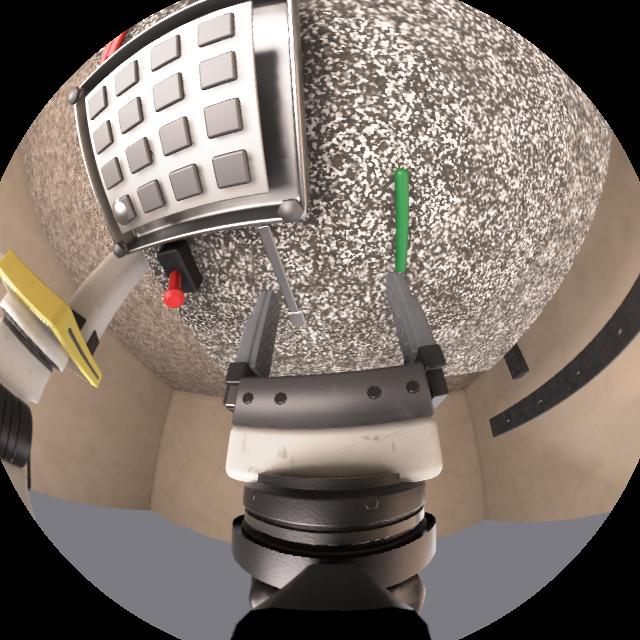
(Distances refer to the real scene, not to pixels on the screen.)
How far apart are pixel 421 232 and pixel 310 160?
0.602ft

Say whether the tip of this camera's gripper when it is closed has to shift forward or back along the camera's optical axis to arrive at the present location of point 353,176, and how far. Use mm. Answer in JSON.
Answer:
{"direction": "forward", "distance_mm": 84}

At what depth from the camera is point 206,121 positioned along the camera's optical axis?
4.29 inches

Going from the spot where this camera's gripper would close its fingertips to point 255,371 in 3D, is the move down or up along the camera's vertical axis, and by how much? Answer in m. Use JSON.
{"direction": "down", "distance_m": 0.043}

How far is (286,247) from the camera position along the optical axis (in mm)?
293

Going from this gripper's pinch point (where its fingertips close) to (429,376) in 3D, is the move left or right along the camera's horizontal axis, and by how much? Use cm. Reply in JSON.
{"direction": "right", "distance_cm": 3.6}

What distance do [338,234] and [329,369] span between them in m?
0.388

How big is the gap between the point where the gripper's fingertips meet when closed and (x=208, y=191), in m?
0.176

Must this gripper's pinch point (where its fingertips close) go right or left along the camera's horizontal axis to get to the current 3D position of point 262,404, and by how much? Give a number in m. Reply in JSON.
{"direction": "left", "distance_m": 0.027}

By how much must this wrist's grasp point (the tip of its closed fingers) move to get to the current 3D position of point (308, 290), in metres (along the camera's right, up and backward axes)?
(-0.026, 0.032, -0.227)

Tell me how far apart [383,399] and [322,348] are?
430mm

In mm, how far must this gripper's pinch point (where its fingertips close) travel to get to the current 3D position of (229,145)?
174

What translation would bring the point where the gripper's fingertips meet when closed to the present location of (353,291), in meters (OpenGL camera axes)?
(0.051, 0.031, -0.228)

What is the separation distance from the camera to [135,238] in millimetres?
238

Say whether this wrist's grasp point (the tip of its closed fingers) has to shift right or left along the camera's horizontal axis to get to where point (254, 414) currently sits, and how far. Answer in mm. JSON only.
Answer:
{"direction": "left", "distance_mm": 29}

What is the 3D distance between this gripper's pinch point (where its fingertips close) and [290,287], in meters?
0.228

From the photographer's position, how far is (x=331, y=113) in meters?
0.153

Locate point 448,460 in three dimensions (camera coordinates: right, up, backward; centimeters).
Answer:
(192.0, -209.9, -223.1)

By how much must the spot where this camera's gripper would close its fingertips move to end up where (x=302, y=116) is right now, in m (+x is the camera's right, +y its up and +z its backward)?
(-0.023, 0.170, 0.000)

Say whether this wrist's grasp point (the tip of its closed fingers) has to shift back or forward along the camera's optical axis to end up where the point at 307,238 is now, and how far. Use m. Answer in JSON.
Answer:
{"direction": "forward", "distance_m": 0.153}
